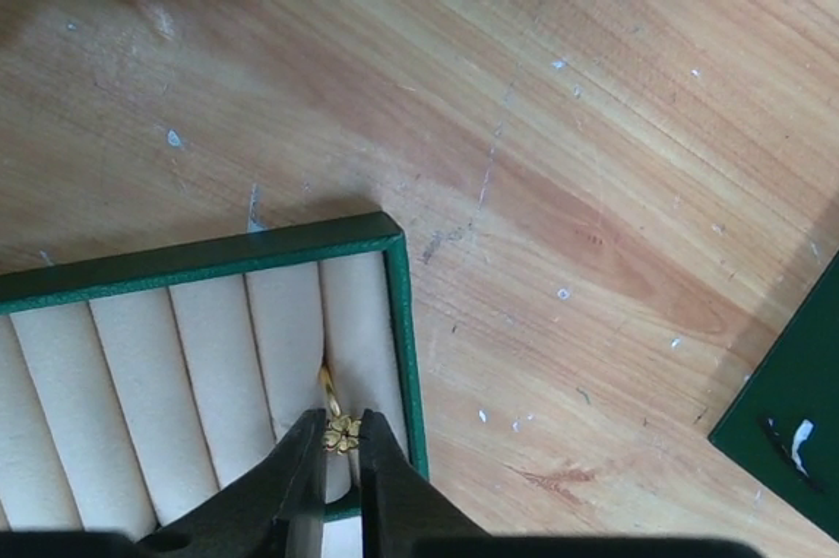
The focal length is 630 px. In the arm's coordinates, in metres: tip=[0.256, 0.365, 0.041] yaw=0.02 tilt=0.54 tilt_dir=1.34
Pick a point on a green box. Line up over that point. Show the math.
Green box: at (108, 276)
Spot straight below the gripper: (342, 428)
Offset right in the picture ≈ -0.049 m
Offset up in the picture ≈ 0.038 m
Picture right, in the arm's axes = (cos(yaw), sin(yaw)) = (cos(0.02), sin(0.02)) = (1.000, 0.020)
Picture up, in the arm's axes = (-sin(yaw), cos(yaw)) = (-0.020, 1.000)
Move = offset right * picture right + offset up * picture up = -0.049 * (1.000, 0.020) + 0.038 * (-0.020, 1.000) = (-0.050, 0.037) m
New position = tip + move = (0.256, 0.365) + (-0.050, 0.037) = (0.206, 0.402) m
Distance to move = sqrt((-0.050)^2 + 0.037^2) = 0.062 m
Lined up already (within 0.02 m)? 0.062 >= 0.02, so no
